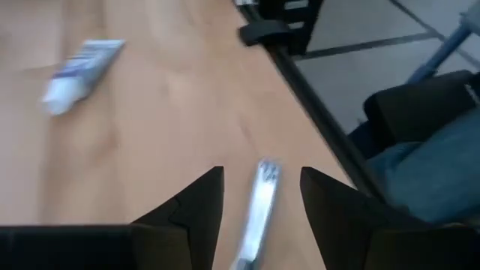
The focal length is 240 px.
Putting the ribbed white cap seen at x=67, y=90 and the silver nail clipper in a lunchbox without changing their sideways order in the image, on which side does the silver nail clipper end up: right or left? right
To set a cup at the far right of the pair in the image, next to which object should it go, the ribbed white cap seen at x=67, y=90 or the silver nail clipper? the silver nail clipper
